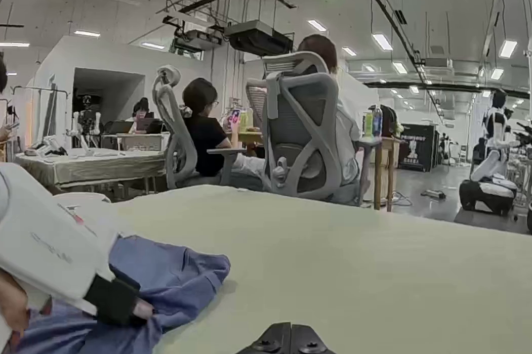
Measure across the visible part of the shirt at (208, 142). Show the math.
Real size ≈ 35.3 cm
Edge pixels: (202, 117), (216, 174)
Apparent size = sqrt((216 - 202)^2 + (174 - 117)^2) = 59 px
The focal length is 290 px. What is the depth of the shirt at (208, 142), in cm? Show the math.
Depth = focal length * real size / apparent size = 290 * 35.3 / 59 = 173.5 cm
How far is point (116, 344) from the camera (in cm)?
24.7
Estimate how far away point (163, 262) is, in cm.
45.1
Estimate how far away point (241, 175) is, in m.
1.716
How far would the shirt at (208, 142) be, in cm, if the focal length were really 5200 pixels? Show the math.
Depth = focal length * real size / apparent size = 5200 * 35.3 / 59 = 3111.2 cm
